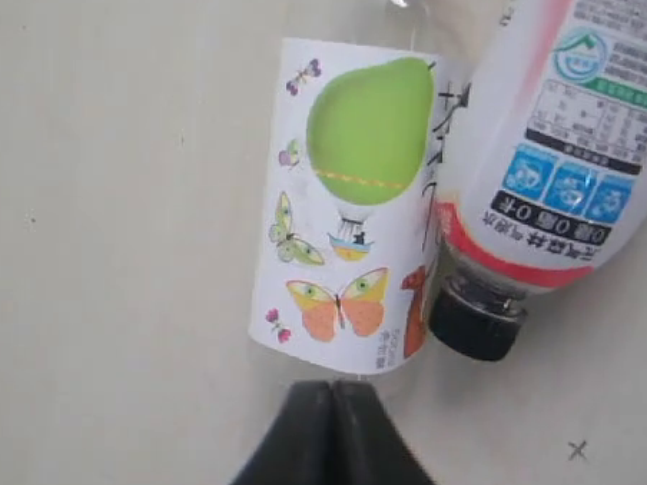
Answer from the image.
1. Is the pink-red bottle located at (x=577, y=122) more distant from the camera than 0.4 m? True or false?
false
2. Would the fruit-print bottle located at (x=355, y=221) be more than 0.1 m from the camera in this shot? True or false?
true
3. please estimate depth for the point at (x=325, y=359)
0.245 m
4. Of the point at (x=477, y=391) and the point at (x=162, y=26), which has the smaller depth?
the point at (x=477, y=391)
